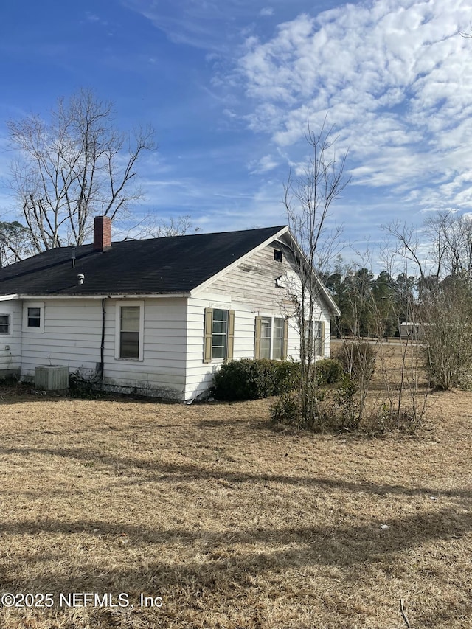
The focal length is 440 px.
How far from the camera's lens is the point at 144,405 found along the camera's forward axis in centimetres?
1011

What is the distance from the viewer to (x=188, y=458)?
607 centimetres

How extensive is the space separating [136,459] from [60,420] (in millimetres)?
2984

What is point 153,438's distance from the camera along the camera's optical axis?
7078mm

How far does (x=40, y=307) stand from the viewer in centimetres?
1301

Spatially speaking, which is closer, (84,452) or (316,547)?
(316,547)

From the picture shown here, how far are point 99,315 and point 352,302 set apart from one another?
673 centimetres

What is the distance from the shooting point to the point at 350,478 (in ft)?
17.8

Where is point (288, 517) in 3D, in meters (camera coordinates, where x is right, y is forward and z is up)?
(0.50, 4.25, -1.94)

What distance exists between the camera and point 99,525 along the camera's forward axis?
3895 mm

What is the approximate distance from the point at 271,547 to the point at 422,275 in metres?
10.4

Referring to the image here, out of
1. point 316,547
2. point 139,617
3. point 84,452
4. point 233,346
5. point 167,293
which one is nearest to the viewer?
point 139,617

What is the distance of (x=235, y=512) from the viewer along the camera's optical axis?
4301 mm

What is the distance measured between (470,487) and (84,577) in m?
4.43

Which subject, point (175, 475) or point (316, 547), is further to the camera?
point (175, 475)

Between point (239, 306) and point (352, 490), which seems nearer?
point (352, 490)

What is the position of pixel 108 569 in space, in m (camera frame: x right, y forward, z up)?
(-0.91, 3.19, -1.83)

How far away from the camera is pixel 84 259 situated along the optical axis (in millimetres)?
15320

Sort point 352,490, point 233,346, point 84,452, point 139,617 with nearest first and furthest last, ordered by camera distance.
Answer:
point 139,617 < point 352,490 < point 84,452 < point 233,346

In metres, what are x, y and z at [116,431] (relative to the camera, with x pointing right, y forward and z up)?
(-2.01, 7.51, -1.97)

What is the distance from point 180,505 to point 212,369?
7.01 metres

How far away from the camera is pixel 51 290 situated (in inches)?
498

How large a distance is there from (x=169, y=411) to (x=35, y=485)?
4687 mm
